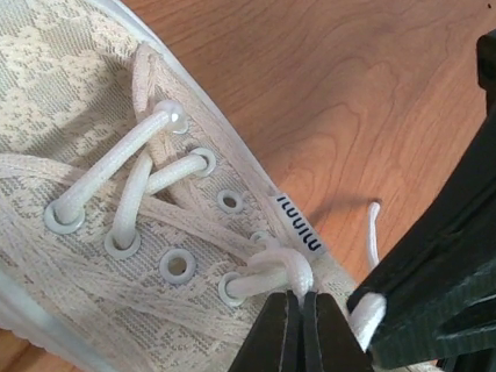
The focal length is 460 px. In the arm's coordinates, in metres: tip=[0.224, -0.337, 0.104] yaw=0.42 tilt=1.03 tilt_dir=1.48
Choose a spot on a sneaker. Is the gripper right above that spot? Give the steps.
Sneaker: pixel (110, 224)
Spot straight below the gripper: (228, 328)
Error right in the picture ≈ -0.031 m
Error up in the picture ≈ 0.025 m
Picture right, in the arm's axes = (cos(yaw), sin(yaw)) = (cos(0.42), sin(0.42)) = (0.913, 0.408)
Picture up, in the arm's axes = (-sin(yaw), cos(yaw)) = (-0.408, 0.913)
Move = error right · picture right + error up · picture up = -0.031 · (0.913, 0.408) + 0.025 · (-0.408, 0.913) = (-0.039, 0.010) m
New position = tip + move = (0.224, -0.337) + (-0.039, 0.010) = (0.185, -0.327) m
Distance to move = √((-0.039)² + 0.010²) = 0.040 m
Lined up (within 0.02 m)? 0.040 ≥ 0.02, so no
